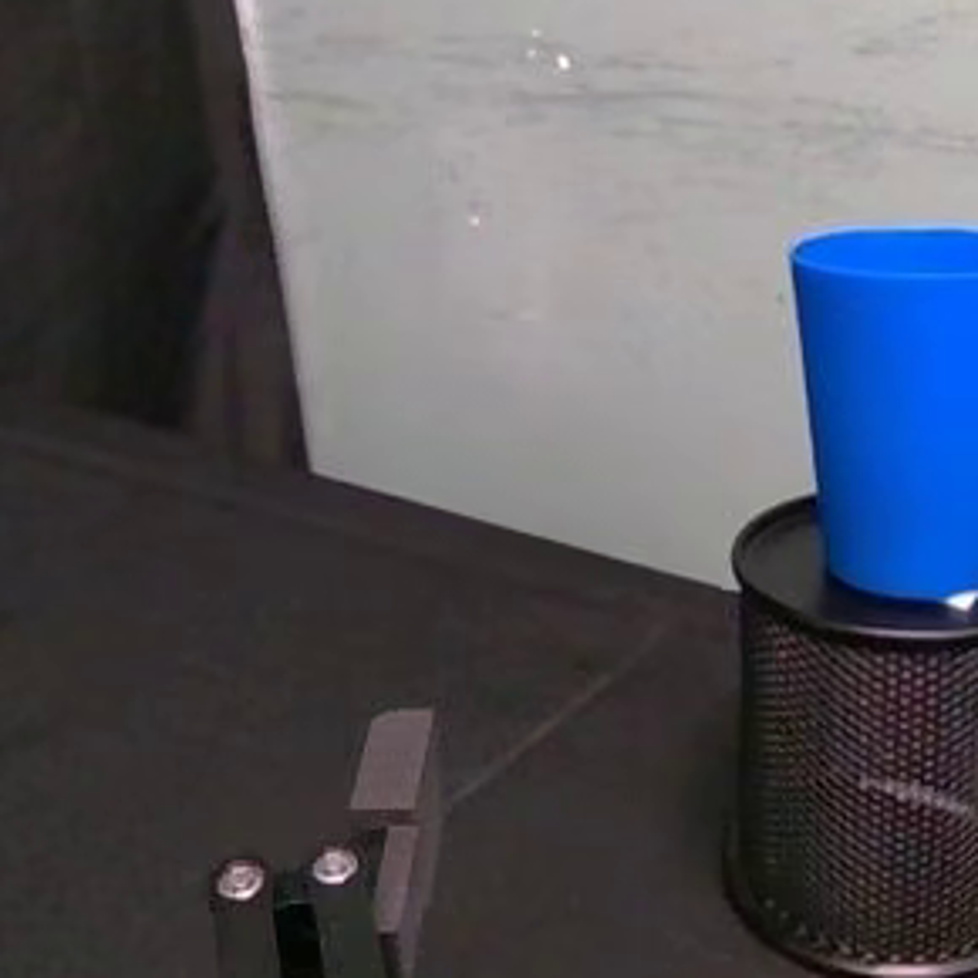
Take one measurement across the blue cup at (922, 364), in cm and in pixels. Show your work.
Real size ≈ 9.6 cm
Endpoints: (922, 227), (922, 598)
Size in pixels = 598 - 227 = 371 px
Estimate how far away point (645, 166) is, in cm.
85.1
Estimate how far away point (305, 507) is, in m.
0.63
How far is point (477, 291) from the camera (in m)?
0.97
